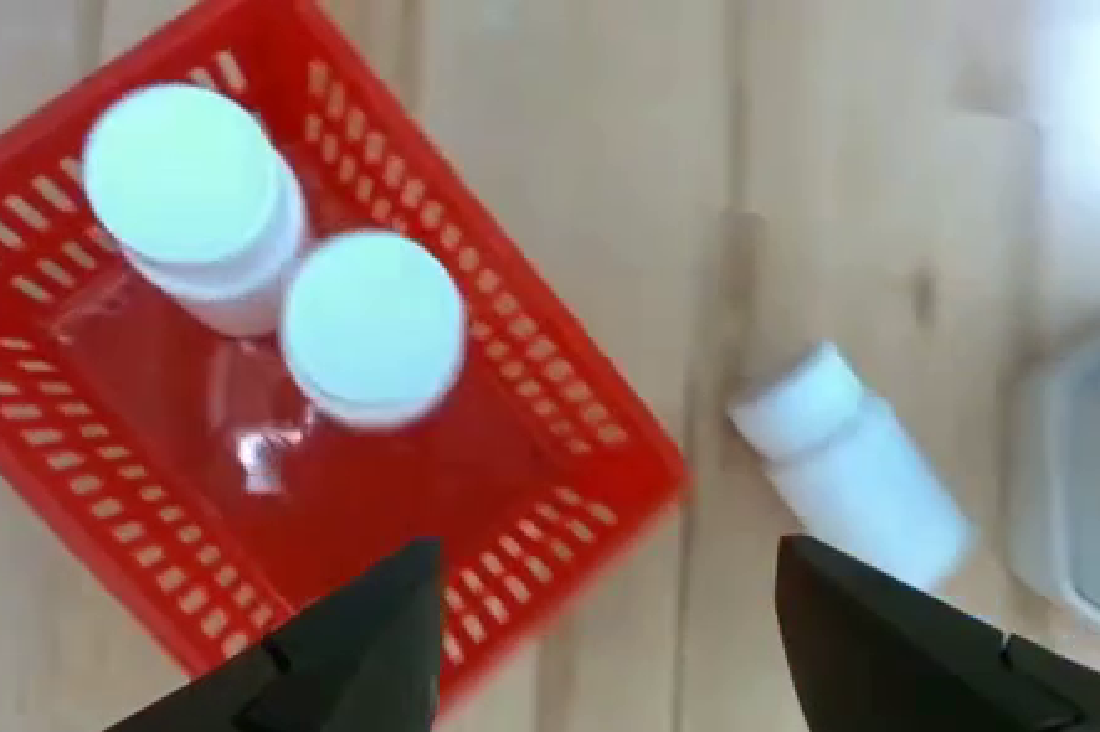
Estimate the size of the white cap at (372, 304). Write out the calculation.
Actual size ≈ 3.9 cm
Edge pixels: (372, 232), (372, 425)
Size in the image = 425 − 232 = 193 px
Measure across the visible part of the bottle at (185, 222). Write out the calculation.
Actual size ≈ 3.5 cm
Edge pixels: (132, 261), (279, 155)
Size in the image = √((279 − 132)² + (261 − 155)²) = 181 px
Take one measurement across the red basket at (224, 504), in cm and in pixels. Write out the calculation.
Actual size ≈ 14.9 cm
Edge pixels: (43, 109), (497, 655)
Size in the image = √((497 − 43)² + (655 − 109)²) = 710 px
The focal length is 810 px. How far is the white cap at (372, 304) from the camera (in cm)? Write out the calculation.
Depth = focal length × actual size / size in the image = 810 × 3.9 / 193 = 16.4 cm
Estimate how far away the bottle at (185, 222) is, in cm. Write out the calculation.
Depth = focal length × actual size / size in the image = 810 × 3.5 / 181 = 15.7 cm
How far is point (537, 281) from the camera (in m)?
0.187
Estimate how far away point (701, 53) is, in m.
0.258
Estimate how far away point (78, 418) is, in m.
0.199
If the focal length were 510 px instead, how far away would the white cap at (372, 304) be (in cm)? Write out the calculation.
Depth = focal length × actual size / size in the image = 510 × 3.9 / 193 = 10.3 cm
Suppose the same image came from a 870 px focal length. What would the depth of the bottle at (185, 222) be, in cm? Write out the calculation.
Depth = focal length × actual size / size in the image = 870 × 3.5 / 181 = 16.8 cm
